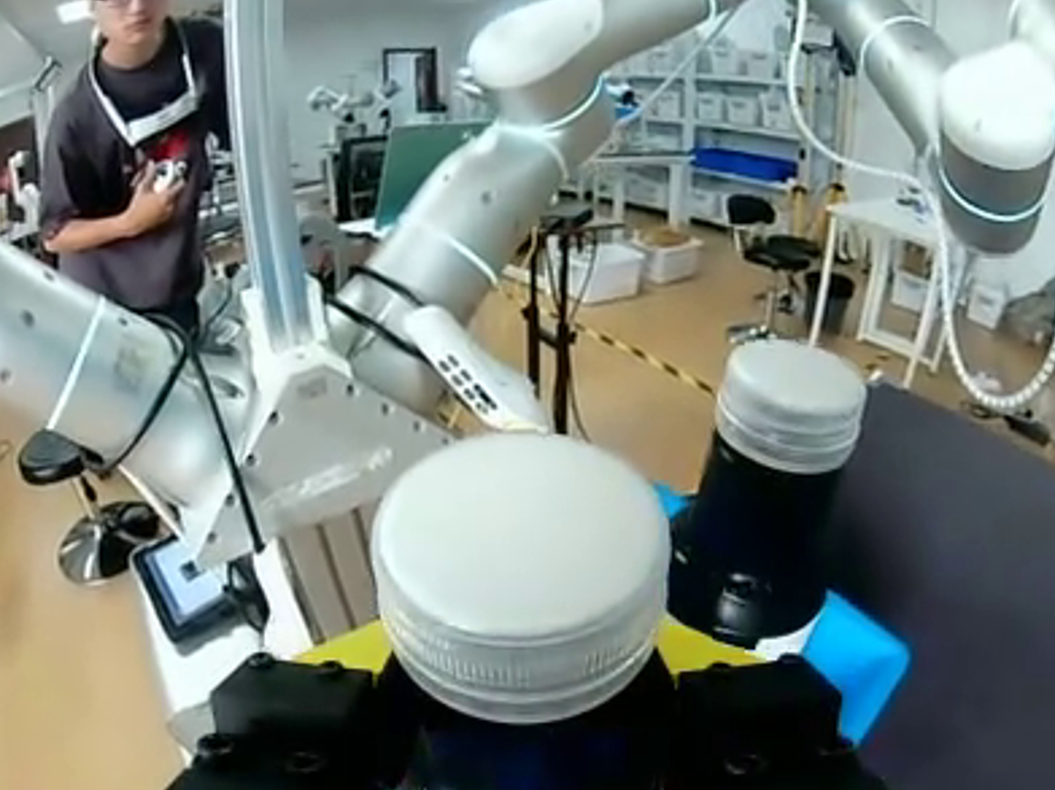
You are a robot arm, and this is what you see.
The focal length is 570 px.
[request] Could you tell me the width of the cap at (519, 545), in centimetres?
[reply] about 3.9 centimetres
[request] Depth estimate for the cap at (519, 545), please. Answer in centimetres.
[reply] about 7.5 centimetres
